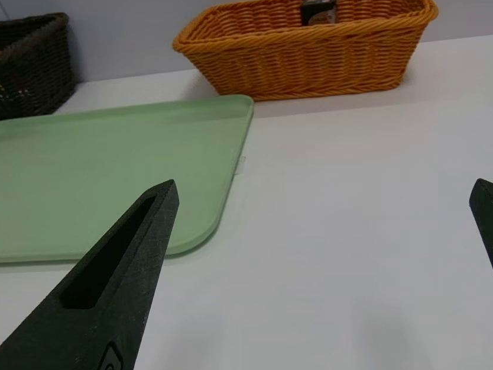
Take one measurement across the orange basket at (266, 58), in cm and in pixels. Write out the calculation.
True size: about 25.4 cm
Edge pixels: (184, 53), (420, 36)
Apparent size = sqrt((420 - 184)^2 + (53 - 36)^2) = 237 px
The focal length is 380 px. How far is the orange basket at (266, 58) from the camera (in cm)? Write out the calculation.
Depth = focal length * true size / apparent size = 380 * 25.4 / 237 = 40.7 cm
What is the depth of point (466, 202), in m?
0.286
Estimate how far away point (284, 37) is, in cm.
39.4
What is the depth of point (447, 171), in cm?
31.7
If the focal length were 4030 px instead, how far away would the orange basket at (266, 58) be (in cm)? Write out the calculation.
Depth = focal length * true size / apparent size = 4030 * 25.4 / 237 = 431.9 cm
